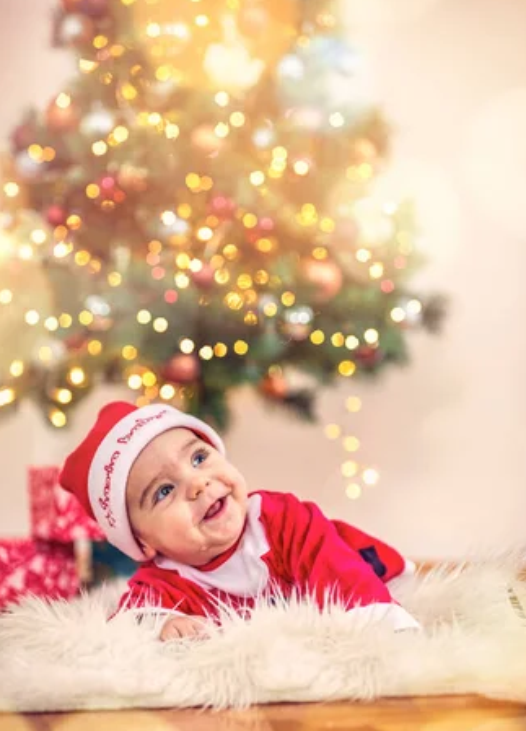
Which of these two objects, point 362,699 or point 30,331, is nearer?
point 362,699

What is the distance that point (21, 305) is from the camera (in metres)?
2.97

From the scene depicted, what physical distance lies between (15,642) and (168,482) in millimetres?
309

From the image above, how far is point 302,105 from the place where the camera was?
9.91 ft

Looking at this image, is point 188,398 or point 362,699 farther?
point 188,398

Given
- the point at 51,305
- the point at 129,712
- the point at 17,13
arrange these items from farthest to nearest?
the point at 17,13, the point at 51,305, the point at 129,712

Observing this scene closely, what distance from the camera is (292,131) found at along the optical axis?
3039 millimetres

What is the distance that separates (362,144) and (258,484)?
1.03 metres

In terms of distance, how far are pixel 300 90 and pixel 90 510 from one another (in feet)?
5.56

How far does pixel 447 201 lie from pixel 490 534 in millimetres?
1008

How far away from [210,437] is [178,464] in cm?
12

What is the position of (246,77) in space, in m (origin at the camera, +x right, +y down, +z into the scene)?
(-0.04, -0.78, 3.09)

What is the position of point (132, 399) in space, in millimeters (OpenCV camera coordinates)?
(-376, 99, 3268)

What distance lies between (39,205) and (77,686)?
1984 mm

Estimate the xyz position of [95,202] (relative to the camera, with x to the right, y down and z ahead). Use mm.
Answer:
(-443, -430, 3000)

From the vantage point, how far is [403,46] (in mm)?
3491

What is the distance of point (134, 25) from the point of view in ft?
9.96

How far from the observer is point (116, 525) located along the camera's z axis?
61.9 inches

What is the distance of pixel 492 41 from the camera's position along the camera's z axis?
11.4 feet

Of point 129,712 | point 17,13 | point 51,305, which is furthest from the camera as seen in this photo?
point 17,13

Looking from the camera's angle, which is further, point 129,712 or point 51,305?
point 51,305

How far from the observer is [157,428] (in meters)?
1.59

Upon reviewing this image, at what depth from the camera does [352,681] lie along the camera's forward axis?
127cm
